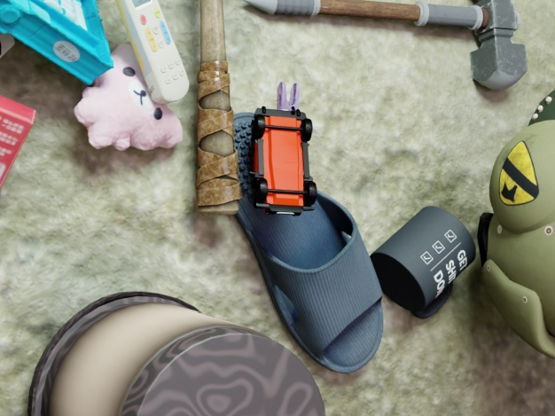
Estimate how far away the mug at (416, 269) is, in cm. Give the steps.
Edge pixels: (387, 297), (461, 222)
True size across the line of sight ≈ 10.3 cm
Apparent size = √((461 − 387)² + (297 − 222)²) = 105 px
Focal length ≈ 810 px
Depth = focal length × true size ÷ apparent size = 810 × 10.3 ÷ 105 = 79.5 cm
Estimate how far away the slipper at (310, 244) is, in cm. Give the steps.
Edge pixels: (249, 113), (359, 369)
True size across the line of sight ≈ 25.2 cm
Apparent size = √((359 − 249)² + (369 − 113)²) = 279 px
Depth = focal length × true size ÷ apparent size = 810 × 25.2 ÷ 279 = 73.2 cm
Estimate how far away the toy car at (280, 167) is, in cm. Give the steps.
Edge pixels: (282, 109), (287, 214)
True size across the line of sight ≈ 8.9 cm
Apparent size = √((287 − 282)² + (214 − 109)²) = 105 px
Depth = focal length × true size ÷ apparent size = 810 × 8.9 ÷ 105 = 68.7 cm
